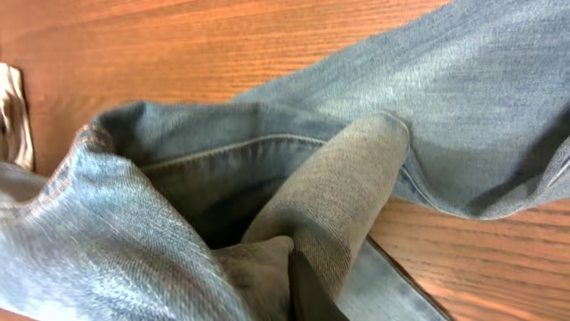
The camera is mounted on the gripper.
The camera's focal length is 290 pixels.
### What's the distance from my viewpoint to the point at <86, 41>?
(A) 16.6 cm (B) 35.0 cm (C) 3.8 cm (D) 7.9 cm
B

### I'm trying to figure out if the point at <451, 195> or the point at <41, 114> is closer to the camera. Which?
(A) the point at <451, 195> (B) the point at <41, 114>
A

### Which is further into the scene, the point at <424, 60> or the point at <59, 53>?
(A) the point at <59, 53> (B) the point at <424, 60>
A

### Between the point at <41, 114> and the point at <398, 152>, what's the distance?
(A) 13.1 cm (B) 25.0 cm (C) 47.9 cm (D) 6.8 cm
C

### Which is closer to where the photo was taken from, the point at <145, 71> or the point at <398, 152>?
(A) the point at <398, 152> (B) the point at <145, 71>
A

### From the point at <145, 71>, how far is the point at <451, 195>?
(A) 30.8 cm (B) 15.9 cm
A

